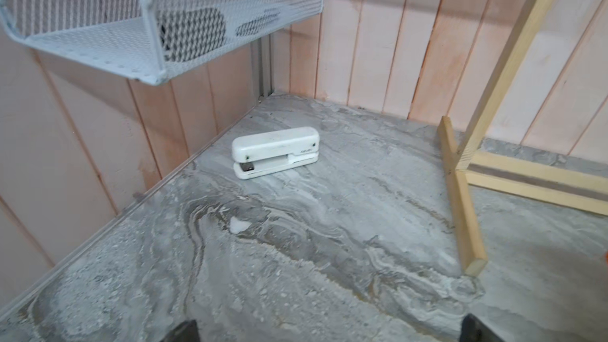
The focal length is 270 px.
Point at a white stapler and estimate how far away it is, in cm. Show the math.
Location: (264, 153)
Edges: (234, 159), (319, 143)
Size in the image = √((319 - 234)² + (159 - 143)²) = 86 px
Real size ≈ 10.0 cm
Depth = focal length · real size / size in the image = 270 · 10.0 / 86 = 31.4 cm
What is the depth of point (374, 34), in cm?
42.8
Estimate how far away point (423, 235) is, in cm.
27.2
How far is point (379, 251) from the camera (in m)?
0.251
